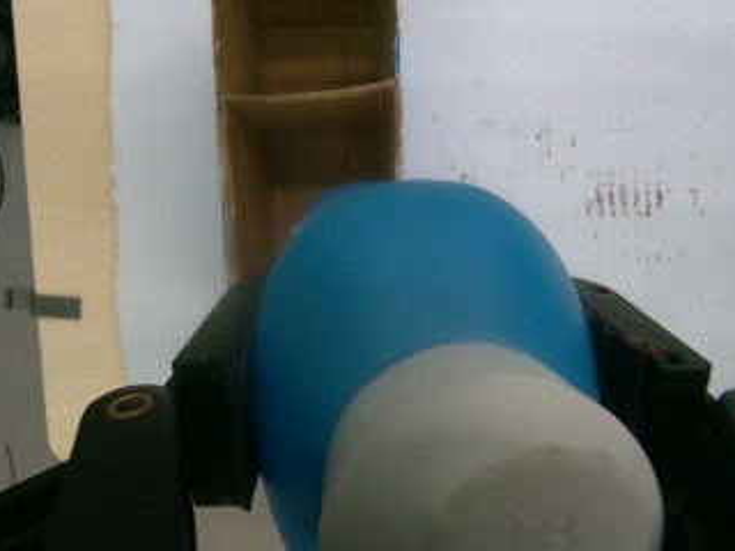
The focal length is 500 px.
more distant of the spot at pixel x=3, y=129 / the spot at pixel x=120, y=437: spot at pixel x=3, y=129
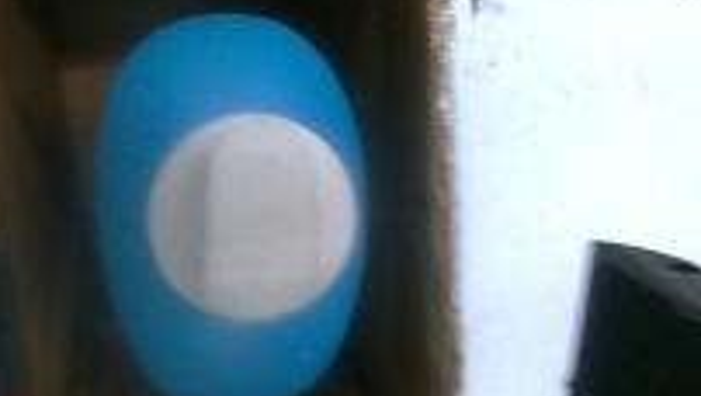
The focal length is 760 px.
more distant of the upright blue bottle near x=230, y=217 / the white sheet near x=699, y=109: white sheet
